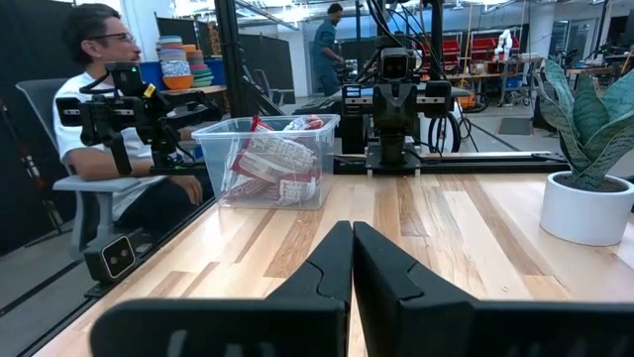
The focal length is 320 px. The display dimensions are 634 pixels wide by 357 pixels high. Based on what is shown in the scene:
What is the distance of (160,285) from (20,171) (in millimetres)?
2915

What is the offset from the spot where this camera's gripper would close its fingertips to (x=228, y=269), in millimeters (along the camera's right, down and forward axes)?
(-141, 104, 329)

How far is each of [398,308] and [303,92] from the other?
15.178 feet

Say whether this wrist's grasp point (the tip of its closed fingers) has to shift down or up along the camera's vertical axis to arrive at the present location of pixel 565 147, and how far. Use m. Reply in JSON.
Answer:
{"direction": "up", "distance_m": 0.063}

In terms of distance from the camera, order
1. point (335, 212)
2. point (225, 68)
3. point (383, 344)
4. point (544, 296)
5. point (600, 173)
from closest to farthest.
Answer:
point (383, 344)
point (544, 296)
point (600, 173)
point (335, 212)
point (225, 68)

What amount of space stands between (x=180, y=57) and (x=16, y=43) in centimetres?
108.7

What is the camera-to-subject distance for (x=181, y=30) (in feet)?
9.600

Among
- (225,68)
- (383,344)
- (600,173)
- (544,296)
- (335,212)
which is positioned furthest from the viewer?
(225,68)

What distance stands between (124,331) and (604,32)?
5.849m

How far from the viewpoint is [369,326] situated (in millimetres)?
82

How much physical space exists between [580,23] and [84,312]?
18.963ft

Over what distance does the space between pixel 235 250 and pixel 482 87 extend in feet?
16.791

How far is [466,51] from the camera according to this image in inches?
177.90

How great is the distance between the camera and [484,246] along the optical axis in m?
0.451

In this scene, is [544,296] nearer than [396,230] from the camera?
Yes

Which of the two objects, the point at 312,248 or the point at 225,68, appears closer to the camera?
the point at 312,248

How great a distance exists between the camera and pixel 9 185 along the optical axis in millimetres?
2366

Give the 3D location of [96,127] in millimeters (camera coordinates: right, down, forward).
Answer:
(-485, -112, 680)

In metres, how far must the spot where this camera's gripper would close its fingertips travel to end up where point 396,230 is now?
0.423

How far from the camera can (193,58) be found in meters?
2.863

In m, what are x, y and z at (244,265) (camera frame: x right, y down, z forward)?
(-0.110, 0.119, 0.447)

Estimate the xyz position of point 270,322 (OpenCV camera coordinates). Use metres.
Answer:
(-0.006, 0.015, 0.034)

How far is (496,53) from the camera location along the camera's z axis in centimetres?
449.1

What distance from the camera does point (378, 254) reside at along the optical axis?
0.079 meters

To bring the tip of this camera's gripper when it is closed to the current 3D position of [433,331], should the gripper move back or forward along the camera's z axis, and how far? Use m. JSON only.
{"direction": "back", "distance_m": 0.062}

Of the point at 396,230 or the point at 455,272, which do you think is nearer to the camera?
the point at 455,272

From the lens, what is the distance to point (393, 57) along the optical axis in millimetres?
575
